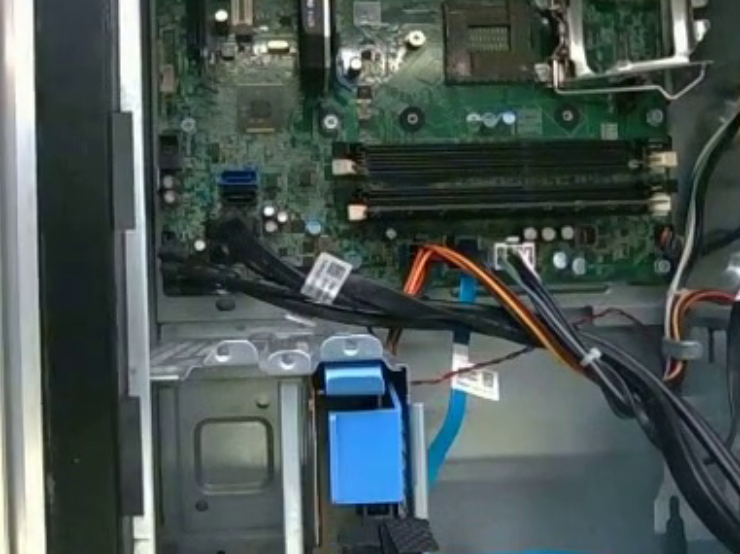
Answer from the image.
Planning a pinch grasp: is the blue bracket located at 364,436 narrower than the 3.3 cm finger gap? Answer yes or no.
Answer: yes
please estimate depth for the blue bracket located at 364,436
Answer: ~219 mm
